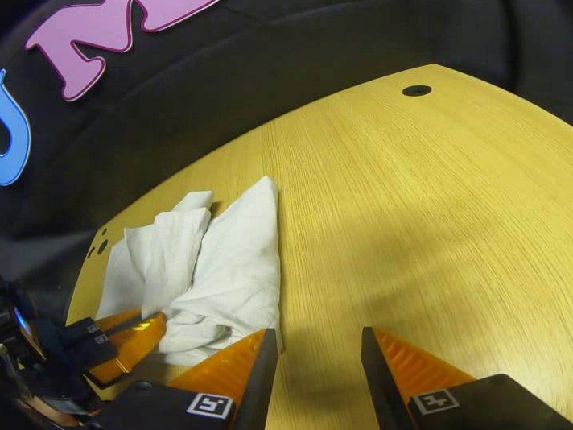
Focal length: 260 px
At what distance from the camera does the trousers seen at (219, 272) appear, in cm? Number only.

24.0

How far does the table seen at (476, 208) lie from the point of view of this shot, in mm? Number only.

179

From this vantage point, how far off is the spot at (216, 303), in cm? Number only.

21.5

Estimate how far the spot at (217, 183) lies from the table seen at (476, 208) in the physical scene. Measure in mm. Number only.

370

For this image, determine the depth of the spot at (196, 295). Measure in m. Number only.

0.232

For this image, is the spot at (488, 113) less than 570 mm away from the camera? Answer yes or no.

Yes

